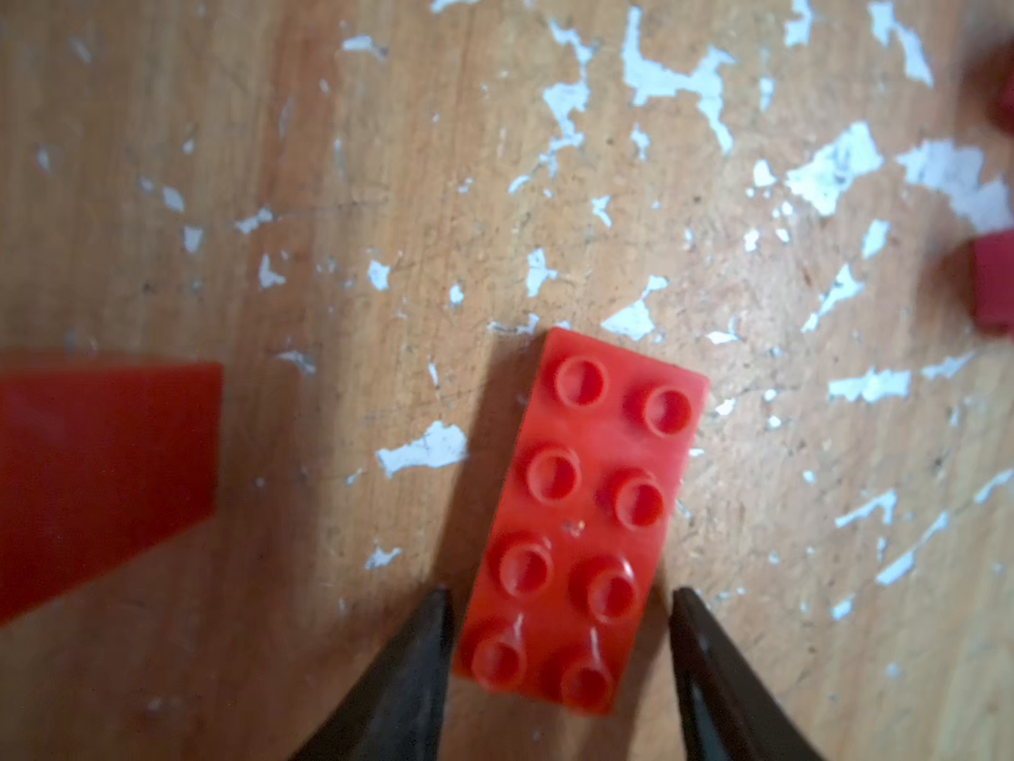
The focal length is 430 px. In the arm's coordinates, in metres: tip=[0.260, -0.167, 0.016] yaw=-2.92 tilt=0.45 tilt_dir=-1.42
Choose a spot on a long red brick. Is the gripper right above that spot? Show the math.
Long red brick: pixel (582, 520)
Where the gripper would land: (558, 609)
Error right in the picture ≈ 0.004 m
Error up in the picture ≈ 0.023 m
Picture right, in the arm's axes = (cos(yaw), sin(yaw)) = (cos(-2.92), sin(-2.92)) = (-0.976, -0.220)
Picture up, in the arm's axes = (-sin(yaw), cos(yaw)) = (0.220, -0.976)
Move = error right × picture right + error up × picture up = 0.004 × (-0.976, -0.220) + 0.023 × (0.220, -0.976) = (0.001, -0.023) m
Target = tip + move = (0.260, -0.167) + (0.001, -0.023) = (0.261, -0.190) m
Length of the move = √(0.001² + (-0.023)²) = 0.023 m
Lined up (within 0.02 m)? 0.023 ≥ 0.02, so no
